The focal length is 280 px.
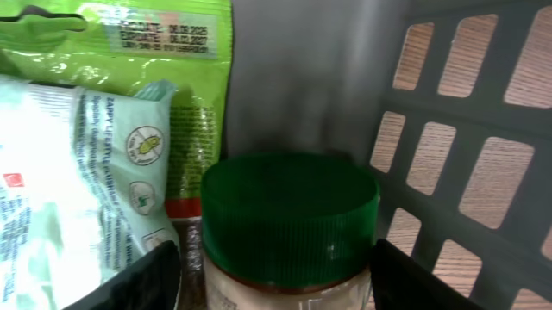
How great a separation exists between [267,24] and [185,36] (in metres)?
0.035

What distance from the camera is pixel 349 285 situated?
8.4cm

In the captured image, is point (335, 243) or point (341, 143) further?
point (341, 143)

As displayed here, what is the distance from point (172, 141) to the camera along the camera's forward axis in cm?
11.3

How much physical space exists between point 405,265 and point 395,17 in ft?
0.343

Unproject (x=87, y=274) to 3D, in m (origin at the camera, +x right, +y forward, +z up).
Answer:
(-0.061, 0.090, -0.038)

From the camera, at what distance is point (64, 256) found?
0.290 ft

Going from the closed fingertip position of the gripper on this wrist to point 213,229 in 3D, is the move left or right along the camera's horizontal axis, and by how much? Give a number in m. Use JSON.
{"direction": "left", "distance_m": 0.018}

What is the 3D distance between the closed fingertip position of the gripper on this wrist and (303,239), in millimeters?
26

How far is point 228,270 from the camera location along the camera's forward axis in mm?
81

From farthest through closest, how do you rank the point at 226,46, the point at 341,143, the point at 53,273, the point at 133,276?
the point at 341,143 > the point at 226,46 > the point at 53,273 > the point at 133,276

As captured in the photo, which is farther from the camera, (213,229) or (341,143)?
(341,143)

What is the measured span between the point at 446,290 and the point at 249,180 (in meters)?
0.060

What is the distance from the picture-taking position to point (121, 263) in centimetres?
9.1

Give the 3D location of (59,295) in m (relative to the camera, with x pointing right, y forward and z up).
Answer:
(-0.069, 0.088, -0.044)

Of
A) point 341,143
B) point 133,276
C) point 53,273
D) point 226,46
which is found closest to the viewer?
point 133,276

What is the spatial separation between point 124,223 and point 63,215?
1.8 cm

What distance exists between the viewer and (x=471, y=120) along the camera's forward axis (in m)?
0.092

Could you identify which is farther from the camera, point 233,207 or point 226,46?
point 226,46

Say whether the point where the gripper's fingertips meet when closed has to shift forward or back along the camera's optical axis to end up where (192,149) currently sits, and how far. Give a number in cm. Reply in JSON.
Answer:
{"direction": "forward", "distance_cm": 2.2}

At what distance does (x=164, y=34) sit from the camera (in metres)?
0.108

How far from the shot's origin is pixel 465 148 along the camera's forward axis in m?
0.093

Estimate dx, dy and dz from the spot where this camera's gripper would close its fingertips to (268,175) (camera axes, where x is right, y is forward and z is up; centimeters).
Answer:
(-0.2, 0.1, 2.7)

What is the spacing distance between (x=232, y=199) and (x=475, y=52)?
0.306 feet

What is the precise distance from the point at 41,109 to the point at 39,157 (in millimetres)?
14

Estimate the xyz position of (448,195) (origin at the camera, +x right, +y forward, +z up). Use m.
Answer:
(0.060, 0.097, -0.014)

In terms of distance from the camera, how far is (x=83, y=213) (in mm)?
87
